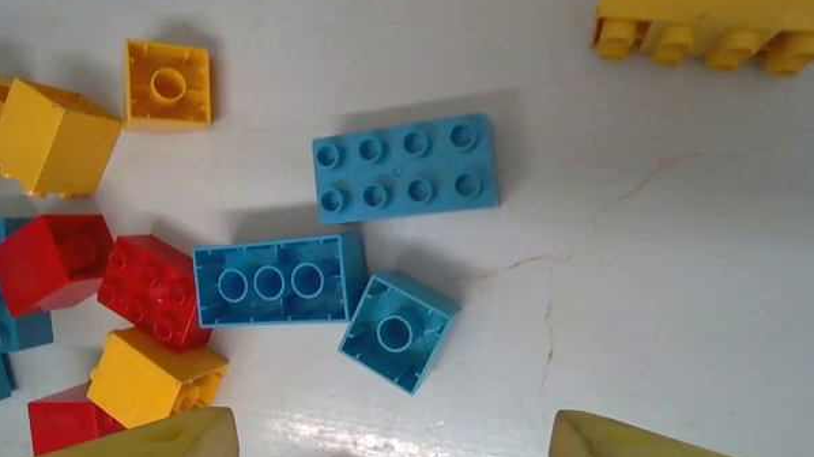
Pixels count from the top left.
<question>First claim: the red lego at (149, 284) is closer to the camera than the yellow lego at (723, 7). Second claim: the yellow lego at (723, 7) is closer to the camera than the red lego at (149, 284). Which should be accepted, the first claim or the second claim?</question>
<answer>The second claim</answer>
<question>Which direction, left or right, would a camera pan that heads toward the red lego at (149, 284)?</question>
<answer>Left</answer>
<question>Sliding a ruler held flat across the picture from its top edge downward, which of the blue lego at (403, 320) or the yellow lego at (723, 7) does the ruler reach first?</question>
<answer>The yellow lego</answer>
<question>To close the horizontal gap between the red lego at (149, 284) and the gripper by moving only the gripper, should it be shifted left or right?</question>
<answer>Left</answer>
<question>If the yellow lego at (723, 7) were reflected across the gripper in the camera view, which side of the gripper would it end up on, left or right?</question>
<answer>Left</answer>
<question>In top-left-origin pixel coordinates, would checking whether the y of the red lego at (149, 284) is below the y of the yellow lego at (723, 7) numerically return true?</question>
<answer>No</answer>
